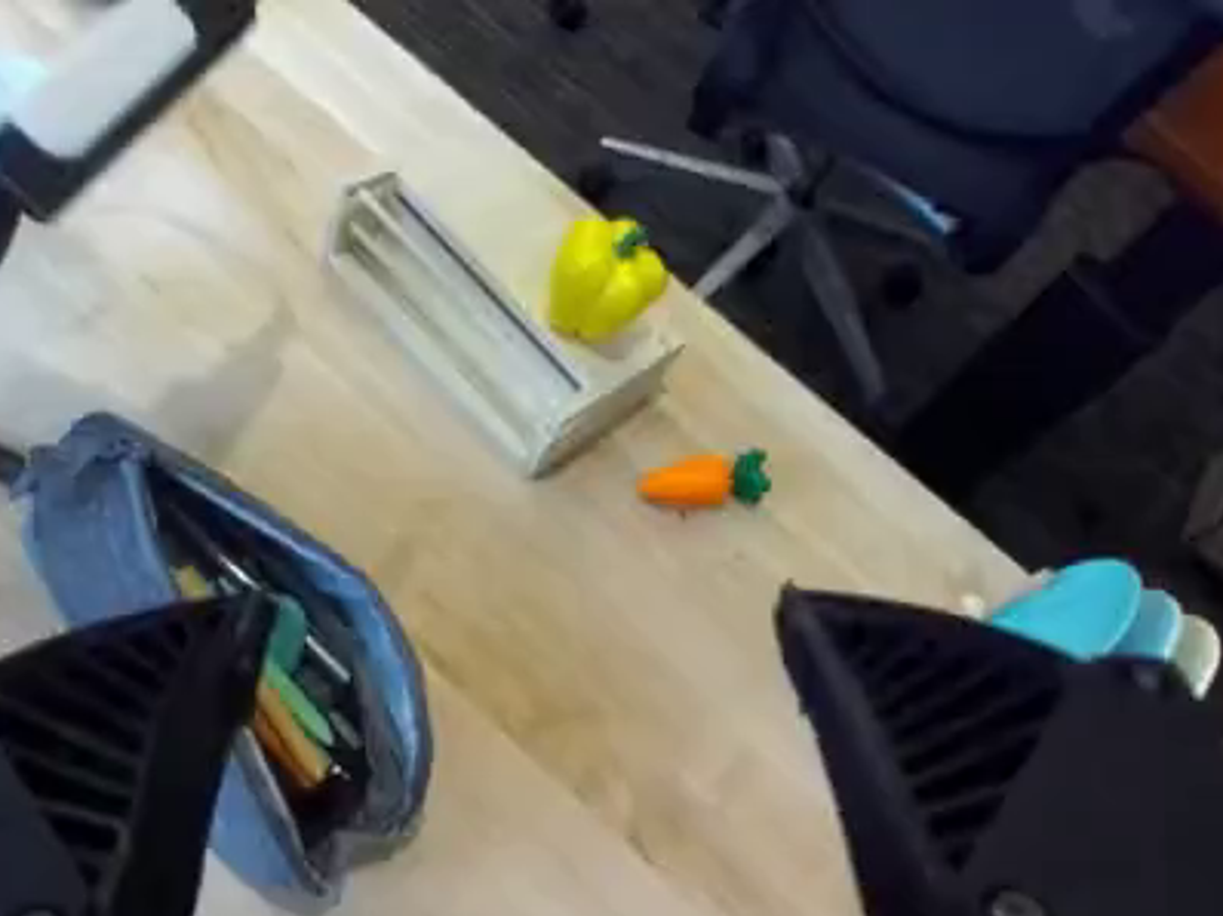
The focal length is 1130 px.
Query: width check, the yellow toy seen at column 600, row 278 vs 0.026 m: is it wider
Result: yes
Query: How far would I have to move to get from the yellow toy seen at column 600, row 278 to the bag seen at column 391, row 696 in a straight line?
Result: around 0.242 m
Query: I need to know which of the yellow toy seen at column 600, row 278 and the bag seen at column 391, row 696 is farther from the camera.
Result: the yellow toy
